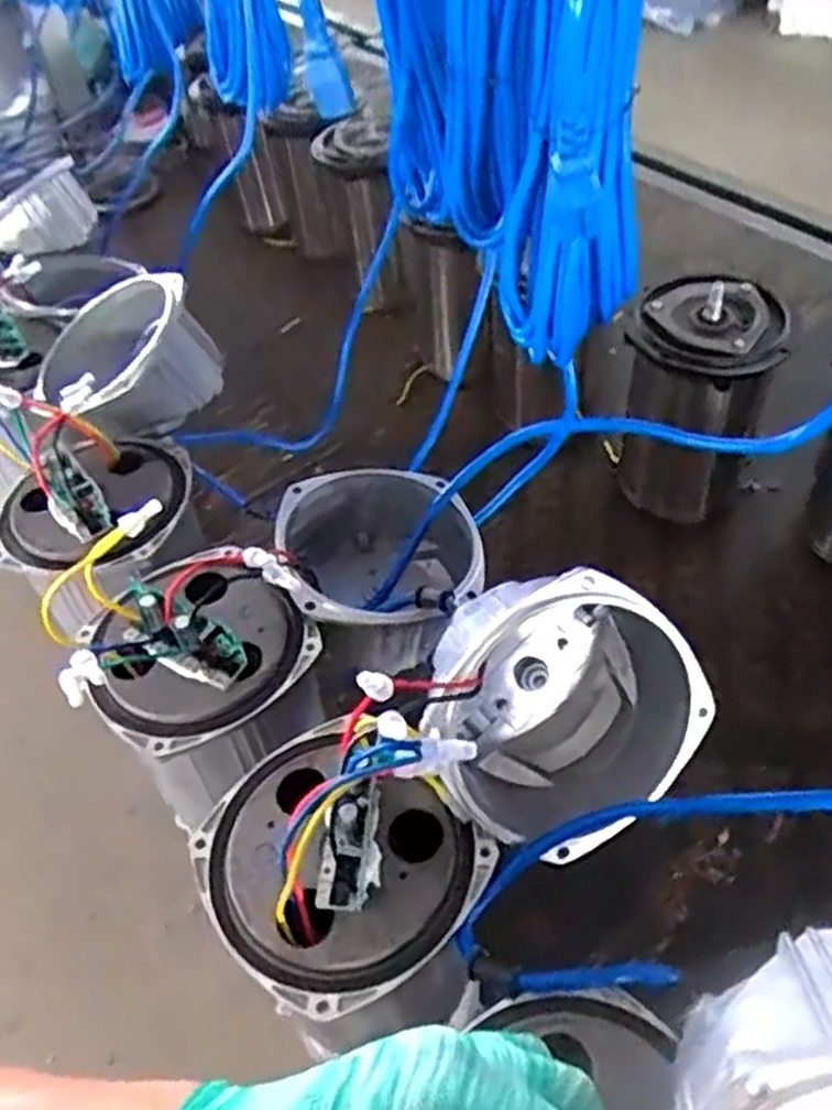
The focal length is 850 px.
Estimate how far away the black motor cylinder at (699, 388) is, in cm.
79.9
